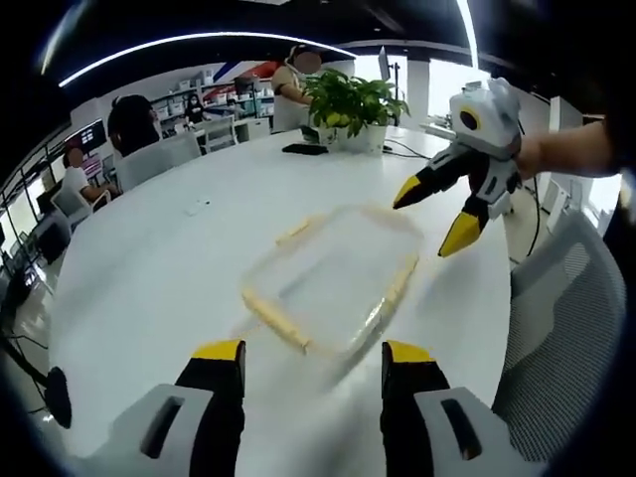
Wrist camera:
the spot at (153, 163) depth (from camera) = 0.717 m
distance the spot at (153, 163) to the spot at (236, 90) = 3.548 m
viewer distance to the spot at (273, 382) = 0.153 m
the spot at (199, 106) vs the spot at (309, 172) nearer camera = the spot at (309, 172)
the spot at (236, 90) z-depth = 3.022 m
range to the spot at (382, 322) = 0.200 m
